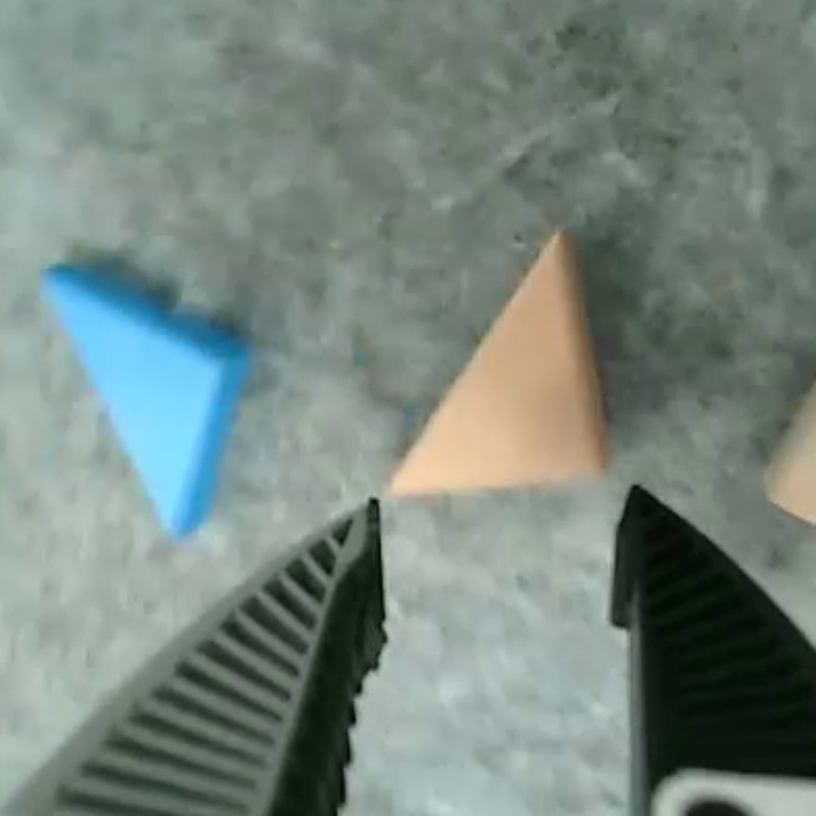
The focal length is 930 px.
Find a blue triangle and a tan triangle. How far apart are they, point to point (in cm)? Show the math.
Blue triangle: at (157, 388), depth ≈ 16.6 cm
Tan triangle: at (515, 400), depth ≈ 14.8 cm
Offset in the image plane ≈ 6.3 cm
Depth offset = 16.6 - 14.8 = 1.8 cm
Distance = √(offset in the image plane² + depth offset²) = √(6.3² + 1.8²) = 6.6 cm
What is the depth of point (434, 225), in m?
0.151
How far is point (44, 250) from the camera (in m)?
0.178
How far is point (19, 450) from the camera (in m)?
0.195
